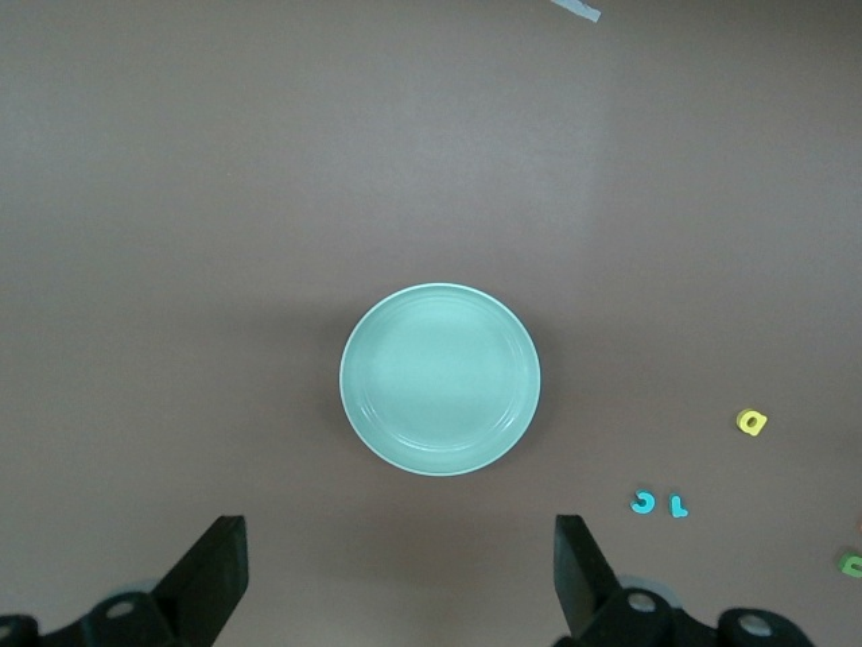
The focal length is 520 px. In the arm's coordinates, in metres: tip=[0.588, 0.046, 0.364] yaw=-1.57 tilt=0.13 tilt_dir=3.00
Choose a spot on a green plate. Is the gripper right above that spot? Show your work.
Green plate: at (439, 379)
Going straight down, the gripper lands at: (431, 313)
Gap right in the image ≈ 0.007 m
Gap up in the image ≈ -0.068 m
Image right, in the arm's axes = (cos(yaw), sin(yaw)) = (cos(-1.57), sin(-1.57)) = (0.001, -1.000)
Image up, in the arm's axes = (-sin(yaw), cos(yaw)) = (1.000, 0.001)
Move = gap right × image right + gap up × image up = 0.007 × (0.001, -1.000) + (-0.068) × (1.000, 0.001) = (-0.068, -0.007) m
Goal = tip + move = (0.588, 0.046) + (-0.068, -0.007) = (0.520, 0.039) m
Distance to move = √((-0.068)² + (-0.007)²) = 0.068 m
Lined up (within 0.02 m)? 0.068 ≥ 0.02, so no
